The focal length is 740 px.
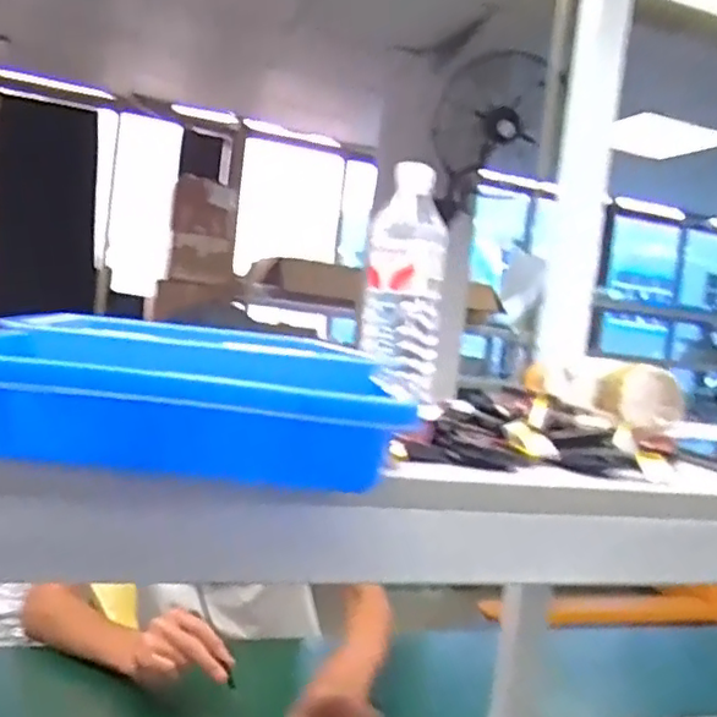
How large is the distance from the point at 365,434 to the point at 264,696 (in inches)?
33.67

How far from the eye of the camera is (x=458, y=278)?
2.609 meters

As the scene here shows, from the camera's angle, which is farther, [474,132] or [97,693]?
[474,132]

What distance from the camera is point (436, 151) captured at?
8.768 feet

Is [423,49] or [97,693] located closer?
[97,693]

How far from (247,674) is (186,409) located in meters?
0.940

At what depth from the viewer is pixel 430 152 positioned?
2691 mm

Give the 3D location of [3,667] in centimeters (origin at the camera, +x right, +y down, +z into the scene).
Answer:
(-44.4, 38.6, 91.9)

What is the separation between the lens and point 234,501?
34.6 centimetres

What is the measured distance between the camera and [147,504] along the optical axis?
1.097ft

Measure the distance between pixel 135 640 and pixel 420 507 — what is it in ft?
2.081

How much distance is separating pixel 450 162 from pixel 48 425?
98.35 inches

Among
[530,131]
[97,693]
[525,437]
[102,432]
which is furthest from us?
[530,131]

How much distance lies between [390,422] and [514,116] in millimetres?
2181

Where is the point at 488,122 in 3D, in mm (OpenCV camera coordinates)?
(426, -769, 2404)

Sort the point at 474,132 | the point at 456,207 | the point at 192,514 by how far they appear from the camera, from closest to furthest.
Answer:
the point at 192,514 → the point at 474,132 → the point at 456,207

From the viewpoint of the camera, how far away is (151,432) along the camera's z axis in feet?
0.993

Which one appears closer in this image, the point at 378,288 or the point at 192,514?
the point at 192,514

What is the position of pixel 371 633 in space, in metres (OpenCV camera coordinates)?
(0.015, 0.329, 0.882)

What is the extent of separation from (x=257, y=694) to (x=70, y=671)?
0.861ft

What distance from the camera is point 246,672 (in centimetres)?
113.2

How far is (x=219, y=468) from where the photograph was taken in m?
0.312

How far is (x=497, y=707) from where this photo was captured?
87.5 cm
